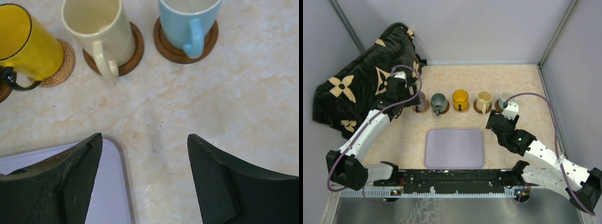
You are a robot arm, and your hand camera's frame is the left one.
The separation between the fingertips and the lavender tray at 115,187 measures 0.17 m.
